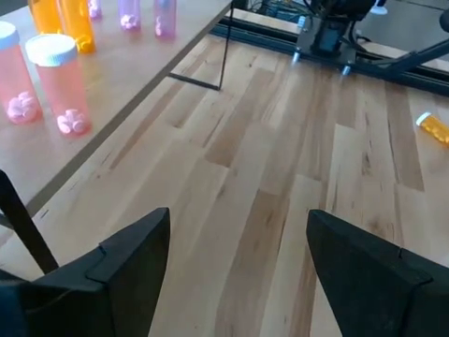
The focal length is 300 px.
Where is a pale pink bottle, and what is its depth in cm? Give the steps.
Pixel: (51, 51)
Edge pixels: (45, 34), (85, 131)
Size in pixels = sqrt((85 - 45)^2 + (131 - 34)^2) = 105 px
Real size: about 6.4 cm
Distance from the camera = focal length * real size / size in pixels = 300 * 6.4 / 105 = 18.3 cm
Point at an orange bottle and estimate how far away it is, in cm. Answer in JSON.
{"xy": [427, 122], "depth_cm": 50.8}
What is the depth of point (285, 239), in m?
0.342
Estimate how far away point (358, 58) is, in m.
0.633
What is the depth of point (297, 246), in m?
0.337
